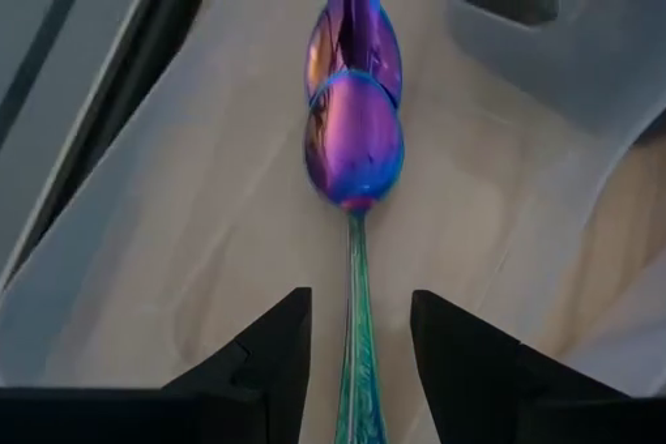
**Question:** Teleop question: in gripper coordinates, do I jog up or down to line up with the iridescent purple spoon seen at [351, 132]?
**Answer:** up

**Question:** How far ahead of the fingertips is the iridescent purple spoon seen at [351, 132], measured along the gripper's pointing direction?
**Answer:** 66 millimeters

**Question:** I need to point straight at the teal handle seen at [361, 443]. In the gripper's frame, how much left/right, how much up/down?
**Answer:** 1 millimeter right, 65 millimeters down

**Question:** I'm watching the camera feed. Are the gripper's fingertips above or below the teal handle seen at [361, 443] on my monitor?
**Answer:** above

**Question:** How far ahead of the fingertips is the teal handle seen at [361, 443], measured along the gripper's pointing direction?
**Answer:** 21 millimeters

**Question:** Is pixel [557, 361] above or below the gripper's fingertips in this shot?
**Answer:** below

